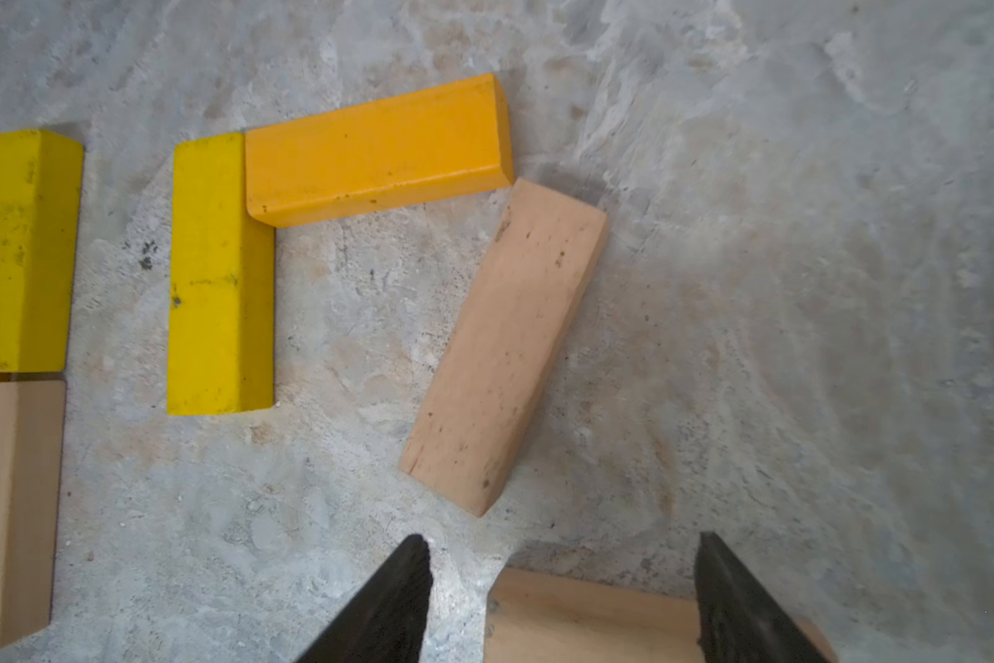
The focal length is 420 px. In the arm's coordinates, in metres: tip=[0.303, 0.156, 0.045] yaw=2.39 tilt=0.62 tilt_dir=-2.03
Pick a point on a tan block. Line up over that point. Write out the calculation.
Tan block: pixel (591, 618)
Spot straight below the gripper: (581, 503)
Error right in the image ≈ 0.005 m
Error up in the image ≈ -0.024 m
Image right, in the arm's axes = (cos(yaw), sin(yaw)) = (cos(2.39), sin(2.39)) = (-0.731, 0.683)
Image up, in the arm's axes = (-sin(yaw), cos(yaw)) = (-0.683, -0.731)
Move = error right × image right + error up × image up = 0.005 × (-0.731, 0.683) + (-0.024) × (-0.683, -0.731) = (0.013, 0.021) m
New position = tip + move = (0.303, 0.156) + (0.013, 0.021) = (0.316, 0.177) m
Length of the move = √(0.013² + 0.021²) = 0.025 m
Lined up already (within 0.02 m)? 0.025 ≥ 0.02, so no
